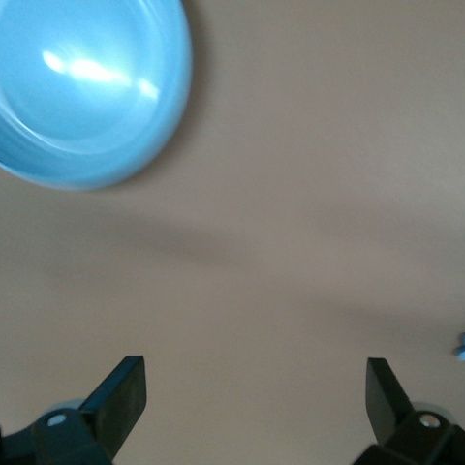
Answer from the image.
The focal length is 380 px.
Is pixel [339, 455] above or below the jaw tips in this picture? In the picture, pixel [339, 455] is below the jaw tips.
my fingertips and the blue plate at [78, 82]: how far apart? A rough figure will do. The blue plate is 0.26 m away.
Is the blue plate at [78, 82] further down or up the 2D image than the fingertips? The blue plate at [78, 82] is further up in the 2D image.
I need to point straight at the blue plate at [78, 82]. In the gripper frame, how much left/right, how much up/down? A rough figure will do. You'd move 0.15 m to the left and 0.17 m up.
